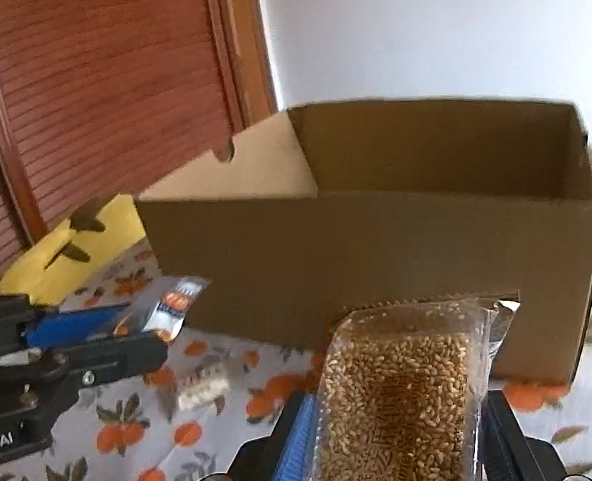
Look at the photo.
- Is it more than 100 cm from the camera to the point at column 376, row 88? Reply YES or NO.
- YES
- What's the depth of the point at column 224, row 345 in this frame?
- 33.8 cm
- 10 cm: is the point at column 314, row 329 farther than that from the camera? Reply YES or NO.
- YES
- What depth does the camera see the point at column 222, row 364 at?
- 31.8 cm
- I'd like the distance from the camera to the point at column 115, row 376.
- 16.3 cm
- the depth at the point at column 295, row 421?
- 9.8 cm
- I'd like the distance from the camera to the point at column 580, row 396.
- 20.7 cm
